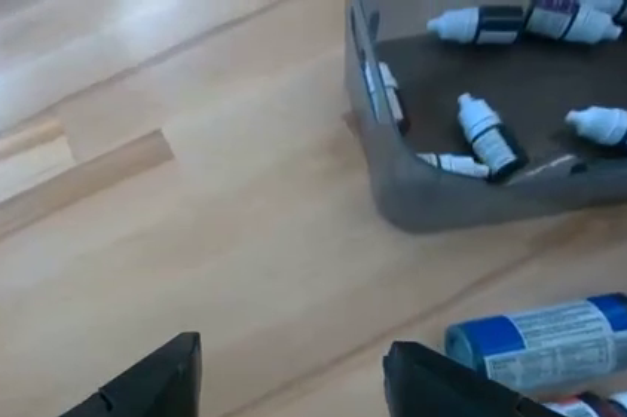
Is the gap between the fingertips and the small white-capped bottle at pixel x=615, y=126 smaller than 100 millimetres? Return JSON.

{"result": false}

